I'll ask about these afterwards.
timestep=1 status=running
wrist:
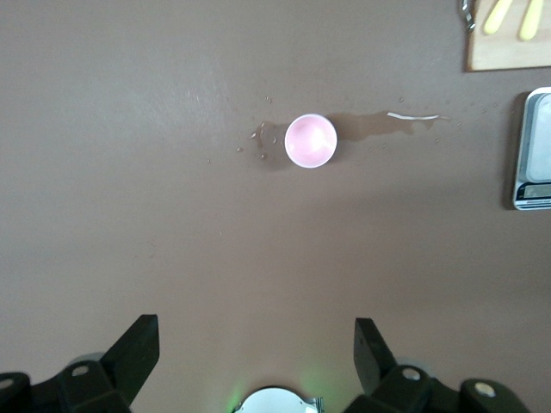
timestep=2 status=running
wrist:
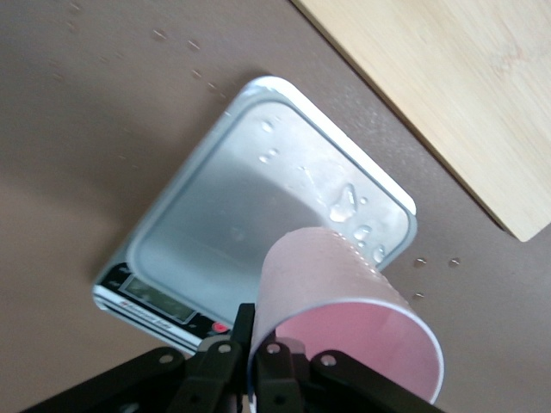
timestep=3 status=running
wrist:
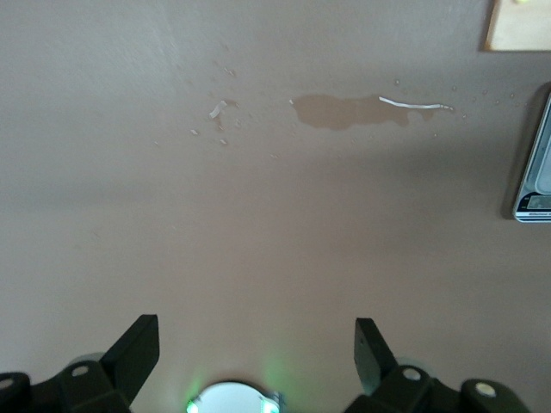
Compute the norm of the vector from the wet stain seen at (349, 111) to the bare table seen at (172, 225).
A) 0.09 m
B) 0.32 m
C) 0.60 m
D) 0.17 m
B
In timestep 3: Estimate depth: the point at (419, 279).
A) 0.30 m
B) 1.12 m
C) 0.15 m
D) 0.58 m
D
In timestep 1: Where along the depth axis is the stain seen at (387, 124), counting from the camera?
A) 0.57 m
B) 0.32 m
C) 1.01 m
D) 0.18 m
A
